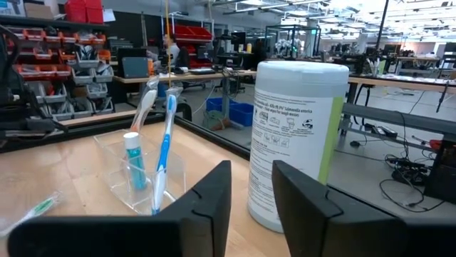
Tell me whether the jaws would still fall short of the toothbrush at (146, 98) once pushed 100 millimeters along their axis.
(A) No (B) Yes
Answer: B
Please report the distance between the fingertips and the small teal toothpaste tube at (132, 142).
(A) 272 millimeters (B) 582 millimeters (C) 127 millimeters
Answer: A
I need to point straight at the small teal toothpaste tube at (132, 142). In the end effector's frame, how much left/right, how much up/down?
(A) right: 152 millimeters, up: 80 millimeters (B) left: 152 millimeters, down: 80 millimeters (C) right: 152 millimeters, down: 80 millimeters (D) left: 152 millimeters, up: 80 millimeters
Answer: B
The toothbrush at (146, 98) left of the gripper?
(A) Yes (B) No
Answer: A
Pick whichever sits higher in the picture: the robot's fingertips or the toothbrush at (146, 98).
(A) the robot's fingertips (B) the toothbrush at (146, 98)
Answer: B
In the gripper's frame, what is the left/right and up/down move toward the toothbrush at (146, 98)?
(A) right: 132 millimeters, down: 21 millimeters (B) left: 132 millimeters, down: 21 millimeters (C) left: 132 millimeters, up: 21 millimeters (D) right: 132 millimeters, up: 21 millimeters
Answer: B
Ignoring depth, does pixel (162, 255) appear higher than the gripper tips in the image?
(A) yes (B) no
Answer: B
